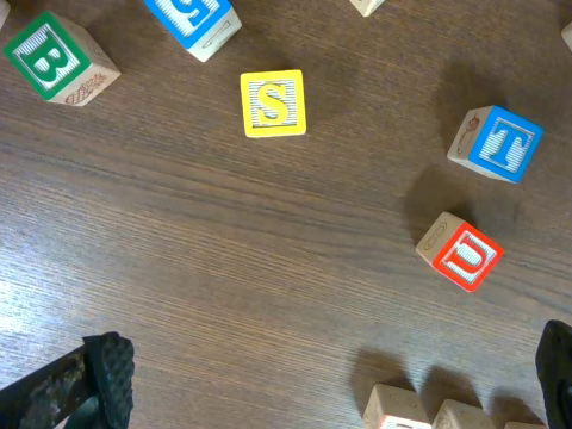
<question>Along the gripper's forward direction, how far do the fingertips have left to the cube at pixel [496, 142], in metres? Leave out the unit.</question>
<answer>0.122</answer>
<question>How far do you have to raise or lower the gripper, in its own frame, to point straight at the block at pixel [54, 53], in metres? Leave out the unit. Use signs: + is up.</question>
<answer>0.061</answer>
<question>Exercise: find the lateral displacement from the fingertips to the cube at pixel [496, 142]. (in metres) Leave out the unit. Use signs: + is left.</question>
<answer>-0.088</answer>
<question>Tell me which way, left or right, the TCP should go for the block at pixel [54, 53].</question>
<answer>left</answer>
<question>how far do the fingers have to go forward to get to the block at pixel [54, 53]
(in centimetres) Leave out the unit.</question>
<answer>12.5</answer>
